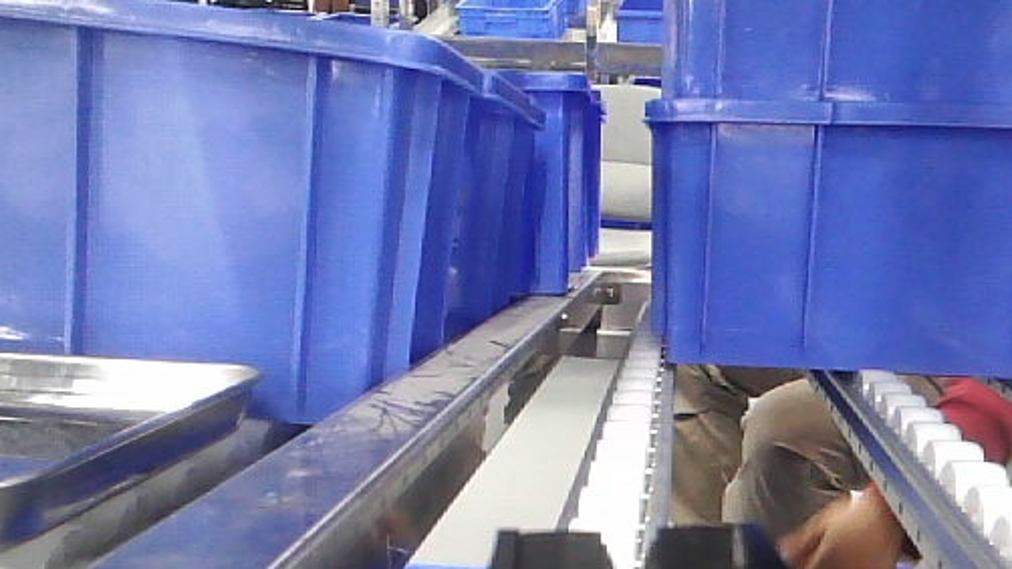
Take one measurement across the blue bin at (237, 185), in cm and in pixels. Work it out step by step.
Actual size ≈ 14.1 cm
Edges: (219, 360), (256, 19)
Size in pixels = √((256 - 219)² + (360 - 19)²) = 343 px
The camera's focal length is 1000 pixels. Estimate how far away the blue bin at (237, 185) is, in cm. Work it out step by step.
Distance from the camera = focal length × actual size / size in pixels = 1000 × 14.1 / 343 = 41.1 cm
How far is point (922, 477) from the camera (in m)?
0.469
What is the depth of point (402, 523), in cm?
35.3
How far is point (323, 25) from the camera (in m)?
0.396
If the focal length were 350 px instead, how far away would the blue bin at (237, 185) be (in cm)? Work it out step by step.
Distance from the camera = focal length × actual size / size in pixels = 350 × 14.1 / 343 = 14.4 cm
